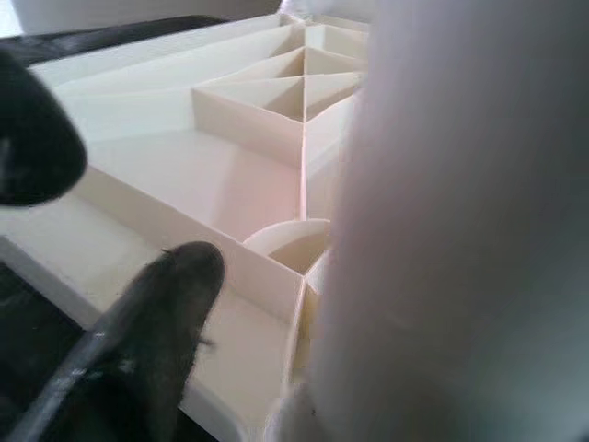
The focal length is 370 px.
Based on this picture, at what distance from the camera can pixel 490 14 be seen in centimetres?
8.6

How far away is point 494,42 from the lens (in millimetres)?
96

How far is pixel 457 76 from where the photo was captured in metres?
0.088

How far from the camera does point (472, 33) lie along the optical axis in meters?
0.087

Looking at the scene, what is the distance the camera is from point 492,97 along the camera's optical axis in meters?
0.106

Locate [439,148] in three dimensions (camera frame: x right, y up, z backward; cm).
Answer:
(3.6, 1.7, -9.1)

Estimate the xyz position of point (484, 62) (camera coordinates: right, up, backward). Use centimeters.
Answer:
(4.4, 3.6, -8.6)

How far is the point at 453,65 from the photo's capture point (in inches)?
3.48

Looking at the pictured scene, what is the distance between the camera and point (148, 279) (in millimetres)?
88

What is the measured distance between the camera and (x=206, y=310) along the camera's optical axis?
9.1 centimetres

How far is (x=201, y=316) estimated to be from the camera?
86mm
